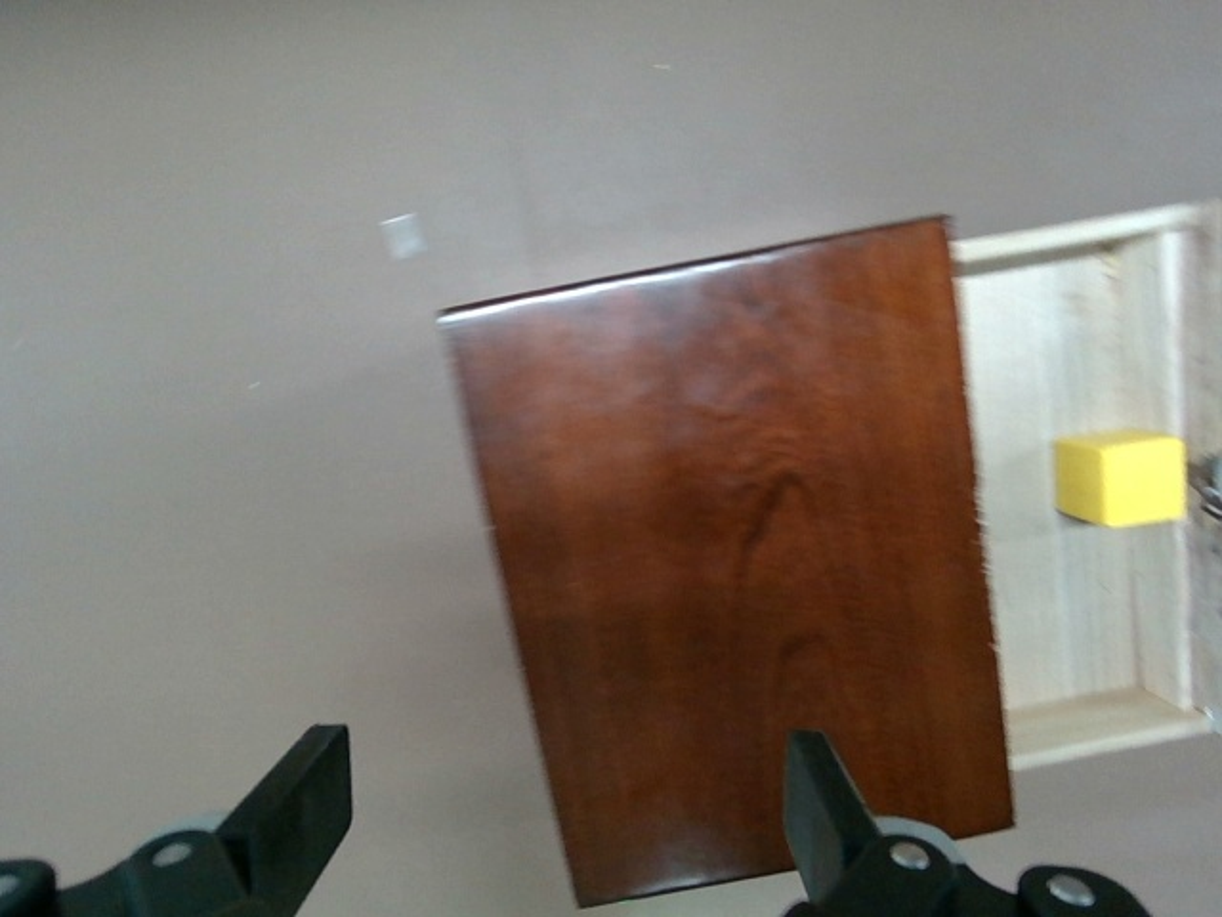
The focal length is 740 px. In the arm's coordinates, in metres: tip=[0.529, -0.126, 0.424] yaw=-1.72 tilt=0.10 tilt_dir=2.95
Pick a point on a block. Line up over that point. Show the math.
Block: at (1121, 478)
Spot straight below the gripper: (598, 506)
Offset right in the picture ≈ 0.306 m
Offset up in the picture ≈ -0.004 m
Picture right, in the arm's axes = (cos(yaw), sin(yaw)) = (cos(-1.72), sin(-1.72)) = (-0.149, -0.989)
Picture up, in the arm's axes = (-sin(yaw), cos(yaw)) = (0.989, -0.149)
Move = offset right × picture right + offset up × picture up = 0.306 × (-0.149, -0.989) + (-0.004) × (0.989, -0.149) = (-0.050, -0.302) m
New position = tip + move = (0.529, -0.126) + (-0.050, -0.302) = (0.479, -0.428) m
Length of the move = √((-0.050)² + (-0.302)²) = 0.306 m
Lined up to begin with (within 0.02 m)? 0.306 ≥ 0.02, so no
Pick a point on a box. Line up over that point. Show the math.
Box: at (736, 556)
Spot straight below the gripper: (598, 506)
Offset right in the picture ≈ 0.071 m
Offset up in the picture ≈ -0.029 m
Picture right, in the arm's axes = (cos(yaw), sin(yaw)) = (cos(-1.72), sin(-1.72)) = (-0.149, -0.989)
Picture up, in the arm's axes = (-sin(yaw), cos(yaw)) = (0.989, -0.149)
Move = offset right × picture right + offset up × picture up = 0.071 × (-0.149, -0.989) + (-0.029) × (0.989, -0.149) = (-0.039, -0.066) m
New position = tip + move = (0.529, -0.126) + (-0.039, -0.066) = (0.490, -0.192) m
Length of the move = √((-0.039)² + (-0.066)²) = 0.077 m
Lined up to begin with (within 0.02 m)? 0.077 ≥ 0.02, so no
